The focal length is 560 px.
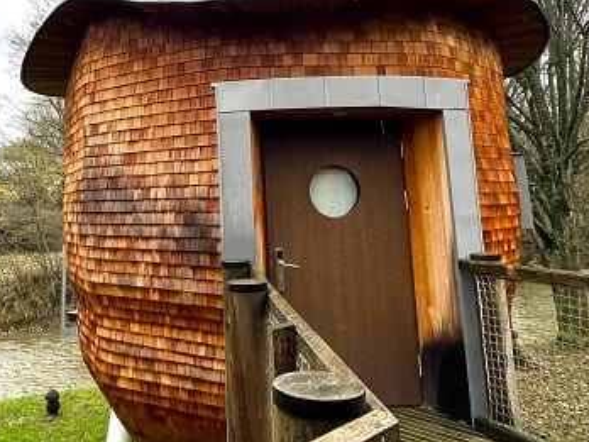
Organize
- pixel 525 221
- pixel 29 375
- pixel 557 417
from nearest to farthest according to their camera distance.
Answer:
pixel 525 221
pixel 557 417
pixel 29 375

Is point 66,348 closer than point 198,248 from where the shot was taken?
No

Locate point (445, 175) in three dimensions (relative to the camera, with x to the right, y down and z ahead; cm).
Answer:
(90, -32, 380)

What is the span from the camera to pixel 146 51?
11.3ft

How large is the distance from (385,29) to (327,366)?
2.47 metres

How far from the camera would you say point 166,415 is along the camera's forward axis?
3691 mm

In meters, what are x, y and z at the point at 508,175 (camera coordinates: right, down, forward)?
(1.42, -0.37, 4.31)

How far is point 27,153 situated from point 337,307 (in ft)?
46.6

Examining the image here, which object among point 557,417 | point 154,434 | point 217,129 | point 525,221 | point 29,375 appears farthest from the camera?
point 29,375

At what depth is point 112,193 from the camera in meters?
3.56

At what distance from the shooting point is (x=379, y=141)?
4.00m

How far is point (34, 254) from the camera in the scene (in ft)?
50.8

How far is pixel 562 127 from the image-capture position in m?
10.1

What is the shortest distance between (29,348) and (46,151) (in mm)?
5578

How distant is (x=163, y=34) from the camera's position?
11.1ft

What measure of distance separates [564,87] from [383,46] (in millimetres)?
7458

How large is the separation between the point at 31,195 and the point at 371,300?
13.6 m

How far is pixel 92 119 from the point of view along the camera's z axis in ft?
12.1

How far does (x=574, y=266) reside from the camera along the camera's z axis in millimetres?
10720

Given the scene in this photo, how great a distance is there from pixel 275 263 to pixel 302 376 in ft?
7.45

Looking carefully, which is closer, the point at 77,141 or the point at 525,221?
the point at 77,141

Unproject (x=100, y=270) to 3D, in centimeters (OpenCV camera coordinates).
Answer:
(-129, 32, 366)

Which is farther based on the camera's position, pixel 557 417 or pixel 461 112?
pixel 557 417
